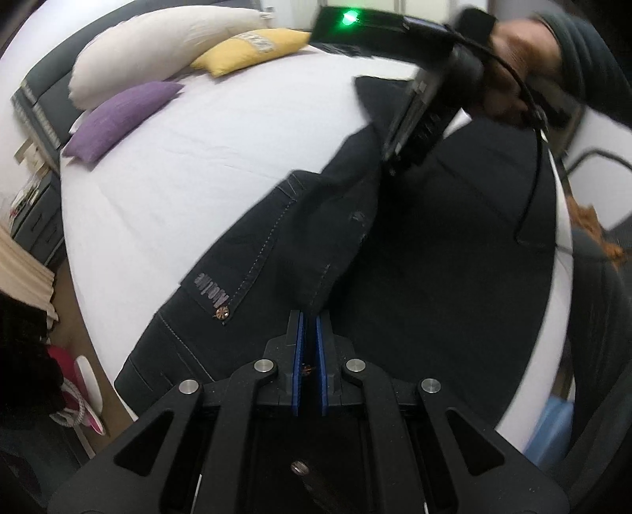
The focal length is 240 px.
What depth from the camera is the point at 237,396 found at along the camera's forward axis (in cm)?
6.3

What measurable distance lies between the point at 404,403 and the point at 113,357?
0.898 feet

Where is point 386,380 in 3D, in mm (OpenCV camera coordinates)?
(25, 41, 72)

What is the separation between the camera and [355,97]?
1.337ft

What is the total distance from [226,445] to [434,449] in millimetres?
55

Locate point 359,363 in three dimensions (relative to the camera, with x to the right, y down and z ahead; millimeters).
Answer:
(18, 38, 81)

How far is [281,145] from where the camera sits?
323mm

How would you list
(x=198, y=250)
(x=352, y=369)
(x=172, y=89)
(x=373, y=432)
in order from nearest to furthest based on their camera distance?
(x=373, y=432) < (x=352, y=369) < (x=198, y=250) < (x=172, y=89)

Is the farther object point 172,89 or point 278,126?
point 172,89

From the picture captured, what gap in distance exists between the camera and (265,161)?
0.306 metres

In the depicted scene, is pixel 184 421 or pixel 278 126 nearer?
pixel 184 421

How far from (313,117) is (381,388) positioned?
406 millimetres

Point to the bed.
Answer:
[178, 158]

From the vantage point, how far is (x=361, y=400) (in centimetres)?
6.6

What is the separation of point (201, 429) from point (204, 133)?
46.6 cm

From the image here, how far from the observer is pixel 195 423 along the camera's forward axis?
54mm

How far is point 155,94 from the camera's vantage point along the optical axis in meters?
0.551

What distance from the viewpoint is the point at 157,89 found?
0.552 metres
